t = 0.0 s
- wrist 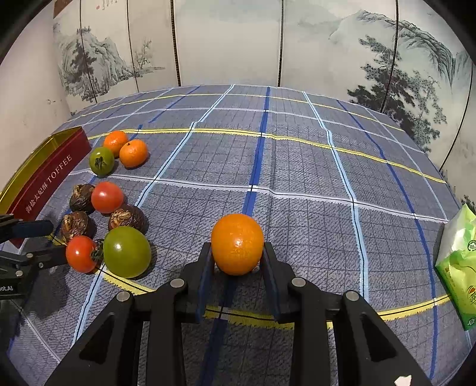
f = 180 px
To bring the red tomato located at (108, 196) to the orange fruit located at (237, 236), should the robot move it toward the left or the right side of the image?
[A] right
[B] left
A
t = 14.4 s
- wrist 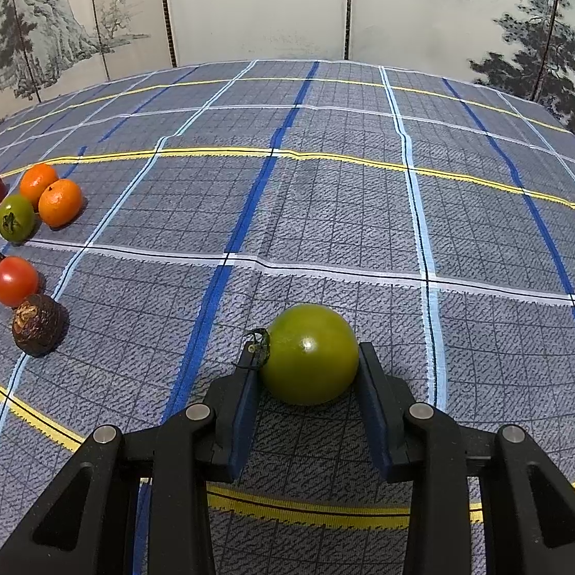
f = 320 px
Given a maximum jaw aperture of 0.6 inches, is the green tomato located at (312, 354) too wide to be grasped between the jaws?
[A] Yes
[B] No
A
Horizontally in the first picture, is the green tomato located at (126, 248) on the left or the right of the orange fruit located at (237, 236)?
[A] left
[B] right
A
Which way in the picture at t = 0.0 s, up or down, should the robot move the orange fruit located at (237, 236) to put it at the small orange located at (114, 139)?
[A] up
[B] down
A
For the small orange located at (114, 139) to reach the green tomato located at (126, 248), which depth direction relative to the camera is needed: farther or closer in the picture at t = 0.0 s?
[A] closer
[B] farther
A
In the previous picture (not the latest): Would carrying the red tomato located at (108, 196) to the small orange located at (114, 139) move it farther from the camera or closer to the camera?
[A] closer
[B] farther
B
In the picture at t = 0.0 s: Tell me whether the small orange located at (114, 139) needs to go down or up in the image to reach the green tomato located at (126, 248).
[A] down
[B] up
A
